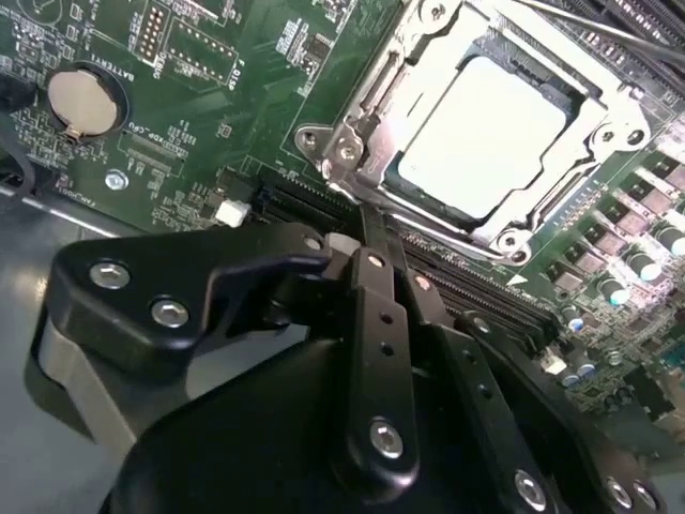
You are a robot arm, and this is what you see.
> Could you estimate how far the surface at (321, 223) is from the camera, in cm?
around 15.7 centimetres
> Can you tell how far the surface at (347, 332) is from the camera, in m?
around 0.087 metres
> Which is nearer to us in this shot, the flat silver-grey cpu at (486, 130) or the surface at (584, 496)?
the surface at (584, 496)
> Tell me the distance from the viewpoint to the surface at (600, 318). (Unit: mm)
around 188 millimetres
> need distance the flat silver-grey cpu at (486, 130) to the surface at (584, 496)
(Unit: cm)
around 10.0 centimetres
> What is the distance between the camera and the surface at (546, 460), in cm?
around 9.0 centimetres
